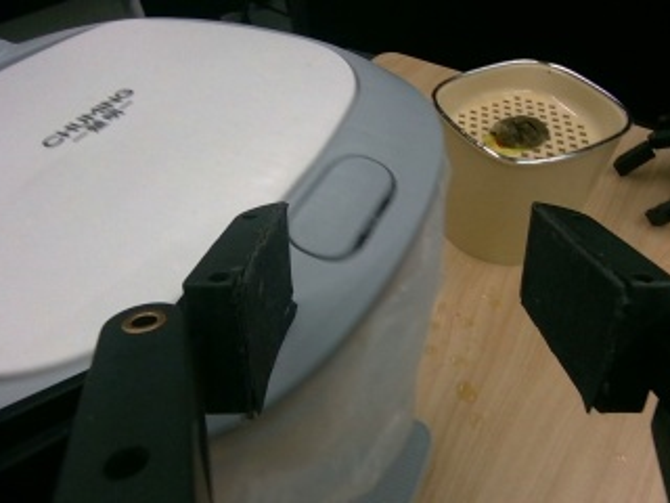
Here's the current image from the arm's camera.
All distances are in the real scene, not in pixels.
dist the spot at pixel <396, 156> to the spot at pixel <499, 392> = 26.4 cm
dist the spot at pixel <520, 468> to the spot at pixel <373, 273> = 26.2 cm
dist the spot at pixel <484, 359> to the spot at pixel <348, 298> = 28.1 cm
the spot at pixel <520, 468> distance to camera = 30.3 cm
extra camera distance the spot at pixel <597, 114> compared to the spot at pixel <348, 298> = 25.9 cm
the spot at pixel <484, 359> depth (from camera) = 35.9 cm
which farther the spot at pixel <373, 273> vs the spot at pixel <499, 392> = the spot at pixel <499, 392>
